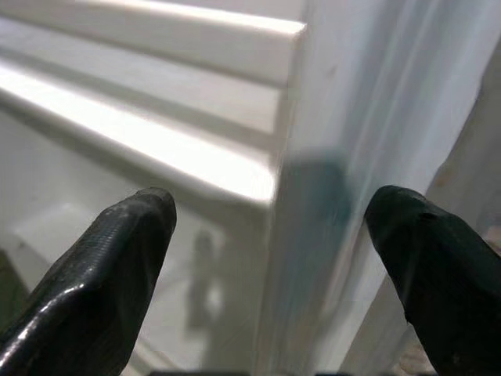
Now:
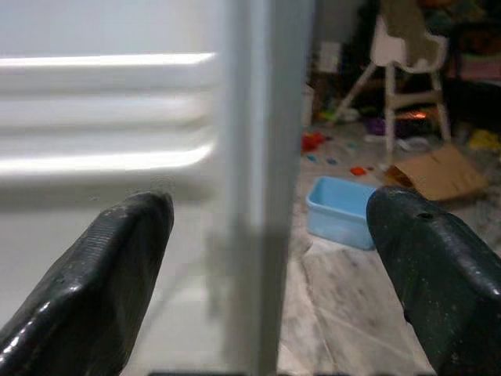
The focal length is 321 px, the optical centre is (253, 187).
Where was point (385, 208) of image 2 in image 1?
on the gripper
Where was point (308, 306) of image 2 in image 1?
hidden
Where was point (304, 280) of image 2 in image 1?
hidden
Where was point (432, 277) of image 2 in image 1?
on the gripper
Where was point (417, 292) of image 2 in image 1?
on the gripper
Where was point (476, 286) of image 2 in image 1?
on the gripper
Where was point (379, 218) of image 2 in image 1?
on the gripper
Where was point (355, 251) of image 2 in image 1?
hidden
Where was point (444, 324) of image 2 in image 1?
on the gripper
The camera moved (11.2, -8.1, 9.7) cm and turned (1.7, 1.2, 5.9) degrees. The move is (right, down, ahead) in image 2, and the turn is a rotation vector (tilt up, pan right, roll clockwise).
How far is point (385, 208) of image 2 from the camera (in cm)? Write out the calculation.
Match in image 1: it moves with the camera, so can't triangulate
Depth ~ 9.3 cm
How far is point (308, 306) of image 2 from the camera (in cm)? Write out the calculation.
Match in image 1: hidden, so can't triangulate
Depth ~ 104.3 cm
